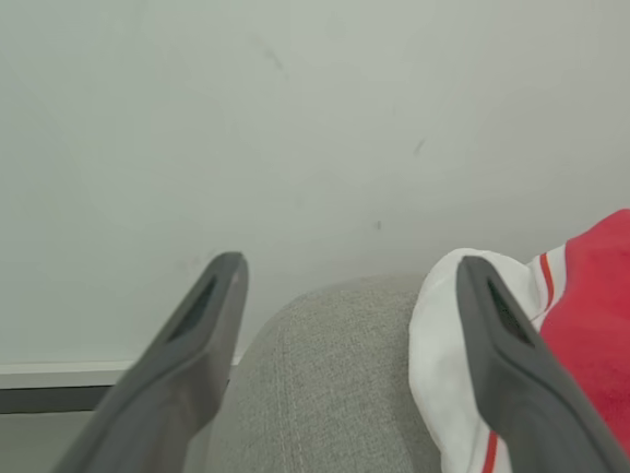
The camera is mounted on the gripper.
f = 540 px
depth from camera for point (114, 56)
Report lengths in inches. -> 19
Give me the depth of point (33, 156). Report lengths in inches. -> 20
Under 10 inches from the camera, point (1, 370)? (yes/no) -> no
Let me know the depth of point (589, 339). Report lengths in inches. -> 7
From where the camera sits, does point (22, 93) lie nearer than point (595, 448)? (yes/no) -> no
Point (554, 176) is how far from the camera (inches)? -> 23
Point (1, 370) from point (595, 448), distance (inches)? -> 26
